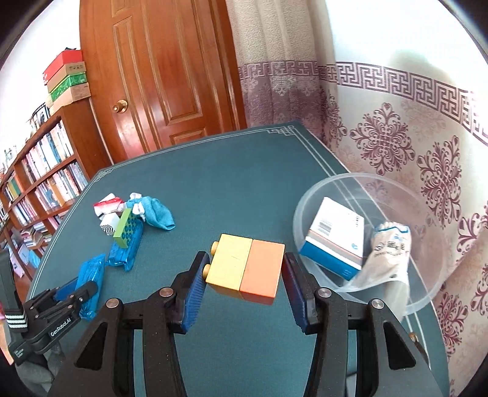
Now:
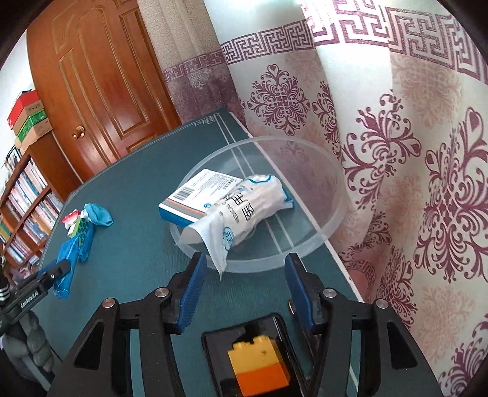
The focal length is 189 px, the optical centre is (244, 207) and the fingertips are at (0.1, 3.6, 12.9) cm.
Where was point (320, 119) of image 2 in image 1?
[422, 173]
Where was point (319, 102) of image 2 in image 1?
[426, 158]
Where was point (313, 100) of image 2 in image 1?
[420, 153]
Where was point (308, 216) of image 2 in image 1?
[413, 265]
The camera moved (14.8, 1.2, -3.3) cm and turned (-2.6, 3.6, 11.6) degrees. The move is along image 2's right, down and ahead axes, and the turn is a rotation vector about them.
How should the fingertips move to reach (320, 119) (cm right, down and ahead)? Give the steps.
In image 1: (422, 173)
Lens distortion: too large to triangulate
Estimated depth ≈ 25.0 cm
Right of the camera ≈ 11.7 cm
Down from the camera ≈ -13.5 cm
From the fingertips = (right, down, depth) - fingertips = (11.7, -13.5, 25.0) - (0.1, 3.6, 12.9) = (11.6, -17.1, 12.1) cm
Would closing now pinch that exact spot? no
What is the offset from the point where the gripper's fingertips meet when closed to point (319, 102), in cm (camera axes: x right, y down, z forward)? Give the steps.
In image 1: (426, 158)
Lens distortion: too large to triangulate
Estimated depth ≈ 23.2 cm
Right of the camera ≈ 11.1 cm
Down from the camera ≈ -15.4 cm
From the fingertips = (right, down, depth) - fingertips = (11.1, -15.4, 23.2) - (0.1, 3.6, 12.9) = (11.0, -19.0, 10.3) cm
Would closing now pinch that exact spot? no
